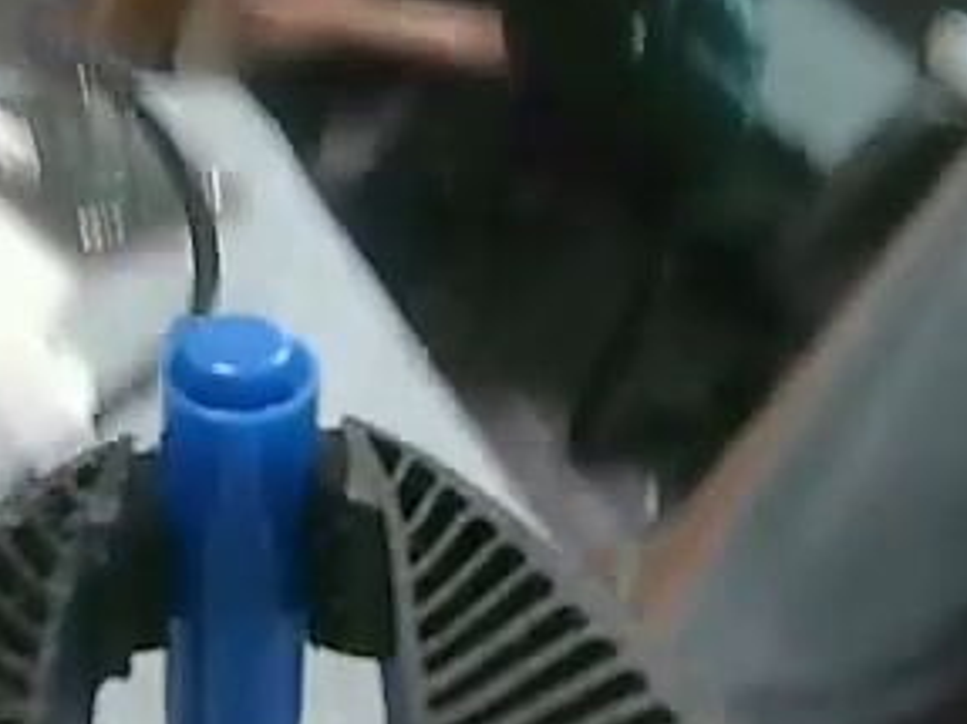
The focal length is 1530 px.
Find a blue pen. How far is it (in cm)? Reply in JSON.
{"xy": [237, 442], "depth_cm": 12.1}
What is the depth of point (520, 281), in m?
1.718
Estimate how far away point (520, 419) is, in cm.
173.6
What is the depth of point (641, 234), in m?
1.679
